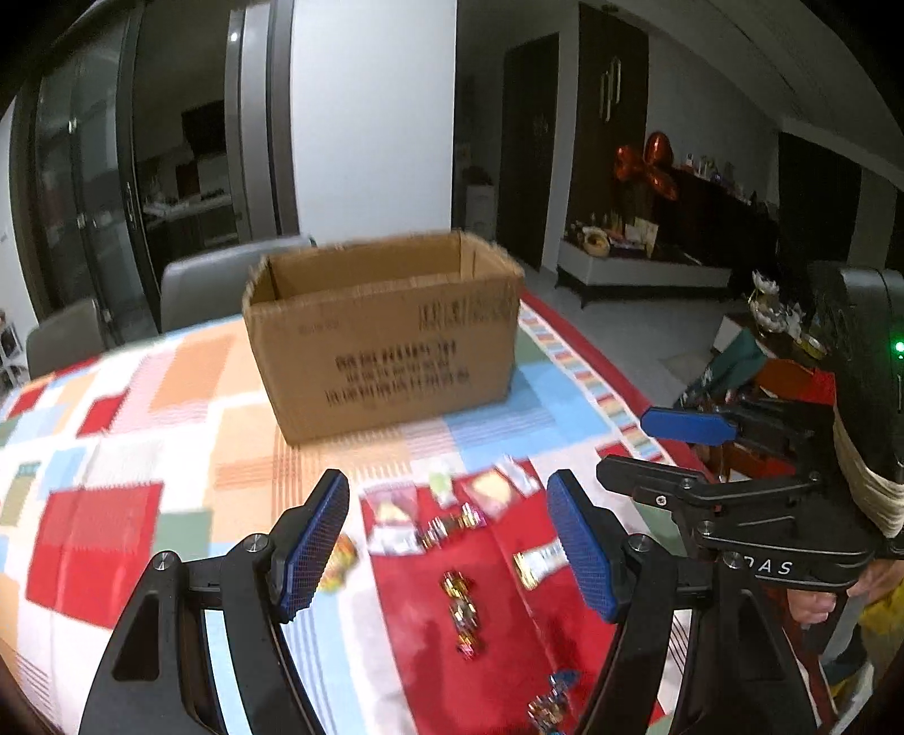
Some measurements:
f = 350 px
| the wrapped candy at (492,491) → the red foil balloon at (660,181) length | 2558 mm |
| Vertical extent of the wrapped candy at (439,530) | 17 mm |
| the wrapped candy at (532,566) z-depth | 226 mm |
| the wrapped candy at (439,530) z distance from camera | 243 mm |
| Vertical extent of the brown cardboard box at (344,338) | 149 mm |
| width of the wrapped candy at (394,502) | 40 mm |
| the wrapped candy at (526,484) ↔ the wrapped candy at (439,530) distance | 92 mm |
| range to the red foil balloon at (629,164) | 1846 mm |
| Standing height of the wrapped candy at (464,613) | 17 mm |
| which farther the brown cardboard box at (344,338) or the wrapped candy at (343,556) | the brown cardboard box |
